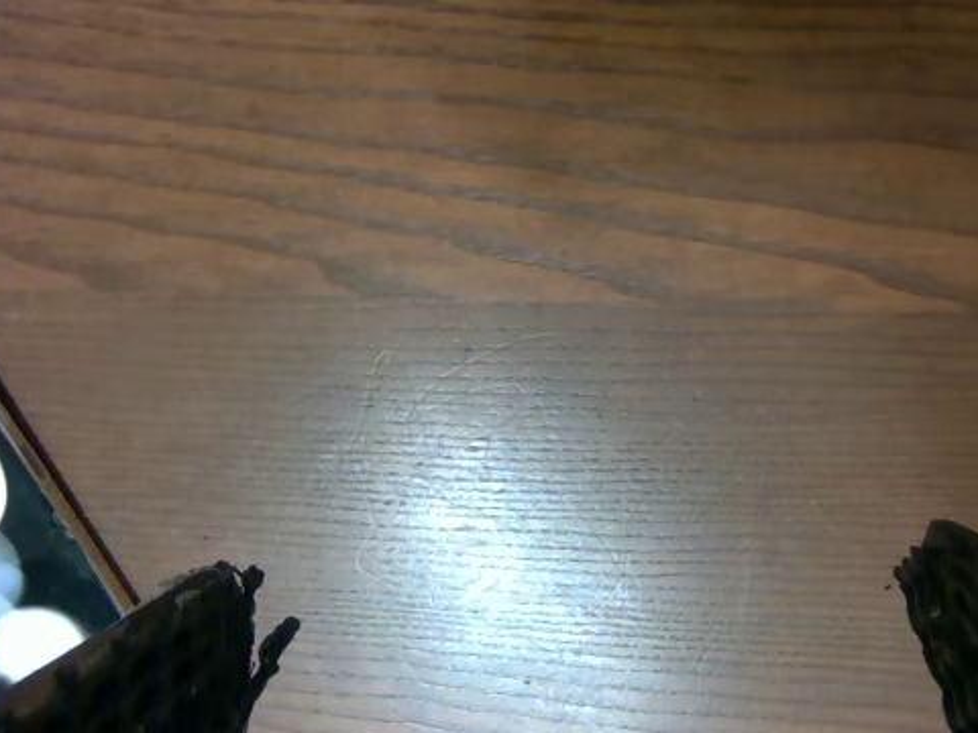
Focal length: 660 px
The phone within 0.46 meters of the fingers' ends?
Yes
